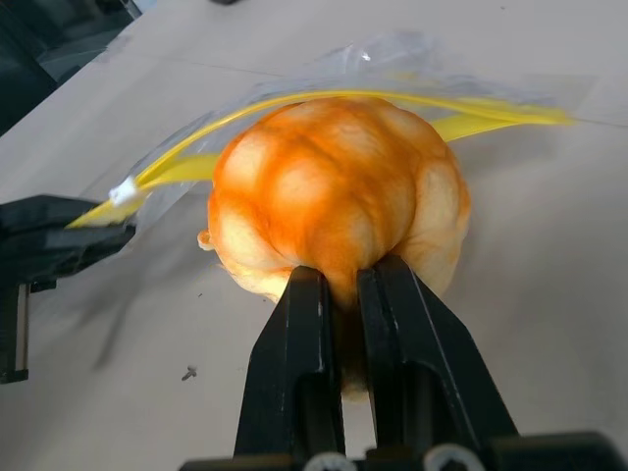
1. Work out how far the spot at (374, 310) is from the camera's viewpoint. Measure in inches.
The depth is 2.7 inches.
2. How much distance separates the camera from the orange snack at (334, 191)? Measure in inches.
Looks like 3.0 inches.
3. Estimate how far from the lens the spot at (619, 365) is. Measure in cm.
The spot at (619, 365) sits about 12.1 centimeters away.
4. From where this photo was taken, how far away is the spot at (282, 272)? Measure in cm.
Roughly 9.0 centimeters from the viewpoint.
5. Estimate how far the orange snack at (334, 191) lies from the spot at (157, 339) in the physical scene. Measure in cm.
Close to 16.6 centimeters.
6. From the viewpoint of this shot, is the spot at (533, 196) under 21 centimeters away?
Yes.
